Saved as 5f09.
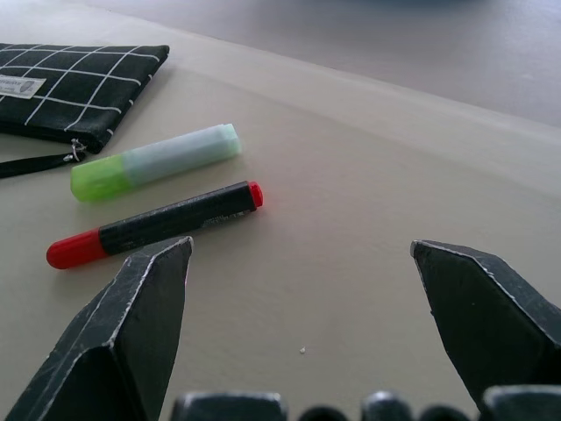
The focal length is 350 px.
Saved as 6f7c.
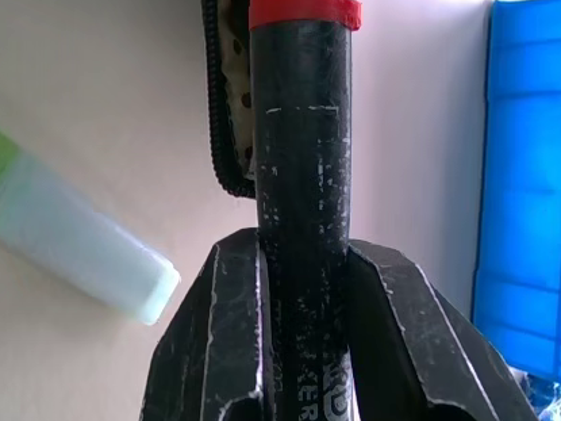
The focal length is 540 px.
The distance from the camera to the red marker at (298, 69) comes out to 0.084 m.
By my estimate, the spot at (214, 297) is 0.072 m from the camera.
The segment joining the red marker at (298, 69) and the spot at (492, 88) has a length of 0.390 m.
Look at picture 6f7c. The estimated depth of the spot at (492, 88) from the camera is 0.429 m.
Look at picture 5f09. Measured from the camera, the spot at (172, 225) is 0.187 m away.
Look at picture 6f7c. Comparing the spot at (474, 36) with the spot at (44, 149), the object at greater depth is the spot at (474, 36).
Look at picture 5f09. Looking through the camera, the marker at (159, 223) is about 0.186 m away.
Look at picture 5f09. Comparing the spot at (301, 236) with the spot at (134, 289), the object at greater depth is the spot at (301, 236).
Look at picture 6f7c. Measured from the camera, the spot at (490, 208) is 0.439 m away.
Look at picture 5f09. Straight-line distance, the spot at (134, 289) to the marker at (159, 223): 0.126 m.
